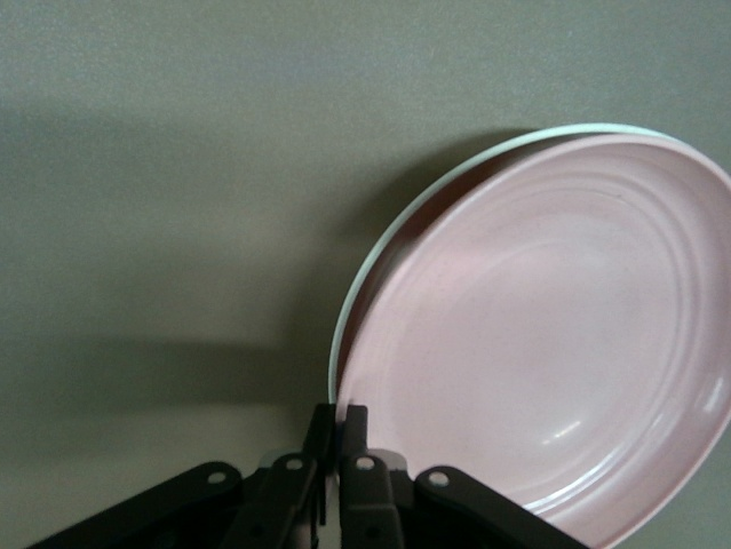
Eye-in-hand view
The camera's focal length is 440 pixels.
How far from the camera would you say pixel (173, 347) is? 18.1 cm
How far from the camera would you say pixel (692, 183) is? 16.6 cm
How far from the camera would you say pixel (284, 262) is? 17.8 cm
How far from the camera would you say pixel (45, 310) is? 16.8 cm
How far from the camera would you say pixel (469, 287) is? 17.9 cm
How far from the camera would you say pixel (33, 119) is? 14.8 cm
